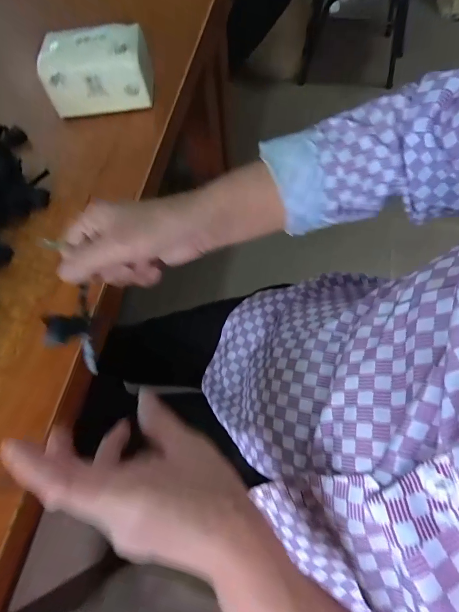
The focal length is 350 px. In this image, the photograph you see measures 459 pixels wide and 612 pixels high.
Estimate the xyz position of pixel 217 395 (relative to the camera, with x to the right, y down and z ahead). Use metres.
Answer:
(-0.014, 0.104, 0.399)

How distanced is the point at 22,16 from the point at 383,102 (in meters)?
1.007

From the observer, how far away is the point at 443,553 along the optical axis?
166mm

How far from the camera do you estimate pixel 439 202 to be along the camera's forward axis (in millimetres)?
301

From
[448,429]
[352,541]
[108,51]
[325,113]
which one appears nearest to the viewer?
[448,429]

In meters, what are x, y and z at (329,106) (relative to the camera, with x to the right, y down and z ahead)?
(0.407, -0.812, 1.408)

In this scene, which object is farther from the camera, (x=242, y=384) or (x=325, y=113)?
(x=325, y=113)

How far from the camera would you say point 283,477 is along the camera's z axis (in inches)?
10.84

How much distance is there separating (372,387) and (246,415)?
0.451ft

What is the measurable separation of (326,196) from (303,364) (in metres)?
0.145

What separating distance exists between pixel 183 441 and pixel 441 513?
14.7cm

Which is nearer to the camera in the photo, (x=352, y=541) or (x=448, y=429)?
(x=448, y=429)

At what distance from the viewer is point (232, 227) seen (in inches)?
11.51

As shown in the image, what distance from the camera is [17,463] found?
0.187m

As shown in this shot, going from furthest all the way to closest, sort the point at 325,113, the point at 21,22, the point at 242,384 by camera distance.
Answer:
the point at 325,113, the point at 21,22, the point at 242,384

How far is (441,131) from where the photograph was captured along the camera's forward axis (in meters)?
0.266

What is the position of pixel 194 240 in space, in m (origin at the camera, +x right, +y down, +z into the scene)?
(-0.029, -0.055, 0.289)

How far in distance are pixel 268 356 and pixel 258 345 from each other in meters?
0.077

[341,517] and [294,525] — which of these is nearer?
[341,517]

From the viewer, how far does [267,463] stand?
29.1 centimetres

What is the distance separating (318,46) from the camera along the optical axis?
4.082ft

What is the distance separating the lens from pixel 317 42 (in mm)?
1234

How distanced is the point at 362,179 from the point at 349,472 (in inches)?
9.12
